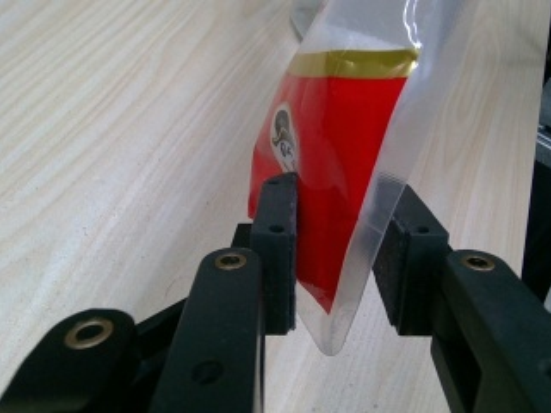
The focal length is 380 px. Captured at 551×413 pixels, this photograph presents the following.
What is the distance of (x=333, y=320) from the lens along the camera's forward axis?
0.328ft

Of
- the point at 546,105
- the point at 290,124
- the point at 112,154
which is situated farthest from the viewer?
the point at 546,105

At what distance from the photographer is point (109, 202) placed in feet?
0.648

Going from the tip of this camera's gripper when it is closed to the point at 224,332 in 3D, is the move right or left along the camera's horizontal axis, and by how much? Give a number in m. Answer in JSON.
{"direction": "left", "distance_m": 0.027}

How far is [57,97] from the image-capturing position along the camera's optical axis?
0.219 meters

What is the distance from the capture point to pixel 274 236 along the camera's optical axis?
8.2cm

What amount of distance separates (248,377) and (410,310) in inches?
1.90

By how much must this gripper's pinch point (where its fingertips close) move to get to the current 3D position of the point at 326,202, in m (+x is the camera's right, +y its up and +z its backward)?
(-0.007, 0.003, 0.017)

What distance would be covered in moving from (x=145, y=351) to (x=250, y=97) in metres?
0.202

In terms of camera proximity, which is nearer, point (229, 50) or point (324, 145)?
point (324, 145)

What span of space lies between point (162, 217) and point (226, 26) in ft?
0.503

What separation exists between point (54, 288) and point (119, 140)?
8.4 centimetres

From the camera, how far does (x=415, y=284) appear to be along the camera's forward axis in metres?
0.082

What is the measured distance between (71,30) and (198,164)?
0.402 ft

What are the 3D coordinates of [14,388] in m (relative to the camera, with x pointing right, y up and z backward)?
(-0.035, -0.024, -0.053)

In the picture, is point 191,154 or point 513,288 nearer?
point 513,288

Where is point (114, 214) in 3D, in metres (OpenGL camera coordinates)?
(-0.080, -0.004, -0.195)

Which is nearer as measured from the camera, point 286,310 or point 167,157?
point 286,310

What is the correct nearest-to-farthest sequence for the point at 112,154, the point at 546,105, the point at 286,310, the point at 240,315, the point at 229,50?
1. the point at 240,315
2. the point at 286,310
3. the point at 112,154
4. the point at 229,50
5. the point at 546,105

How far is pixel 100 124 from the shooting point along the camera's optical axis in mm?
216

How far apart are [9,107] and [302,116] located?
18.9 cm

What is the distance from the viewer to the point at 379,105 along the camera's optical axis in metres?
0.079

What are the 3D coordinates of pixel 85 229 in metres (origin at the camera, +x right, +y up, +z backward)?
(-0.092, -0.011, -0.189)

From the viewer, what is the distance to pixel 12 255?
0.179 meters

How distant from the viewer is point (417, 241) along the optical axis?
79 mm

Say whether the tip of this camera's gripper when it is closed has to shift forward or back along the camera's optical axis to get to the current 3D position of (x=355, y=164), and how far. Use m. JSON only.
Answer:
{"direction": "back", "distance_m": 0.026}

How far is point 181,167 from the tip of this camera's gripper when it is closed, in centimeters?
12.7
